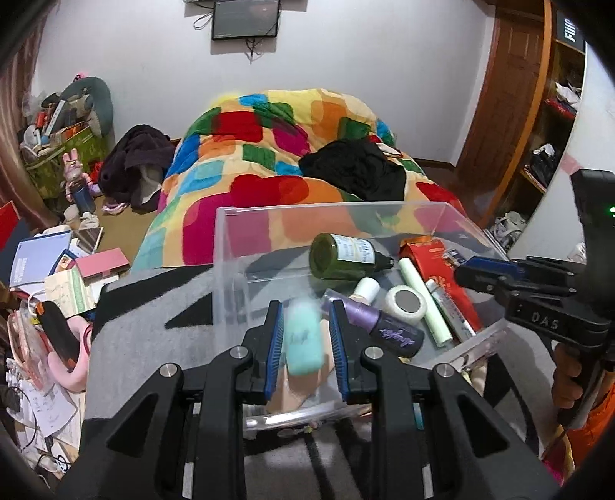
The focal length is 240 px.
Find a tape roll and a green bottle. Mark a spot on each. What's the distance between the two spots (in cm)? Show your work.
Tape roll: pixel (406, 304), depth ≈ 18.7 cm
Green bottle: pixel (346, 256), depth ≈ 19.7 cm
Difference across the image ≈ 6.7 cm
Depth difference = 19.7 - 18.7 = 1.0 cm
Total distance = √(difference across the image² + depth difference²) = √(6.7² + 1.0²) = 6.8 cm
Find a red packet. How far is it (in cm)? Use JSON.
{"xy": [438, 262], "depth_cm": 24.0}
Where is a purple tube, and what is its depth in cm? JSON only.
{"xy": [388, 327], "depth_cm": 16.3}
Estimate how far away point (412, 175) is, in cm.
68.6
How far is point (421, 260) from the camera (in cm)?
23.8
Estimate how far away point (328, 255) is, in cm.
19.6
